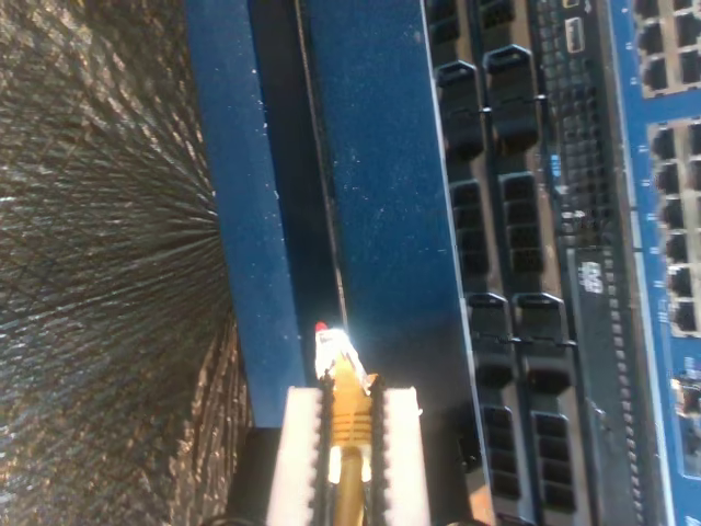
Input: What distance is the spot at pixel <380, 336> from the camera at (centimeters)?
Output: approximately 49.3 cm
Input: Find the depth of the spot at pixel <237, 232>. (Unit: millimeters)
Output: approximately 394 mm
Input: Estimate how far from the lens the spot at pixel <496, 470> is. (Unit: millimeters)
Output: approximately 325 mm
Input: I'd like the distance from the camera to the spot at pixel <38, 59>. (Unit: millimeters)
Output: approximately 278 mm
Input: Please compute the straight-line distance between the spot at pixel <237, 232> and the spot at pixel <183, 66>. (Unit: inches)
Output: approximately 4.0 in
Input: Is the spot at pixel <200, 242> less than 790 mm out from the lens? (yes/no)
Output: yes
